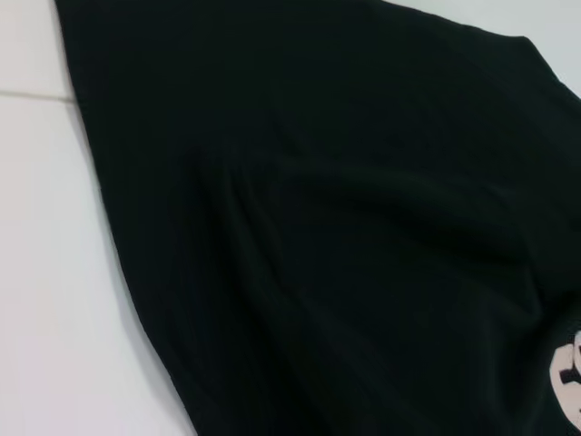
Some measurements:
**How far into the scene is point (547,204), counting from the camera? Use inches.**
~16.4 in

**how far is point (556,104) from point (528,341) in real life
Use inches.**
~13.4 in

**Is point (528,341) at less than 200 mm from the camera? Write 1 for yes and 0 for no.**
0

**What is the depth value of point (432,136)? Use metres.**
~0.419 m

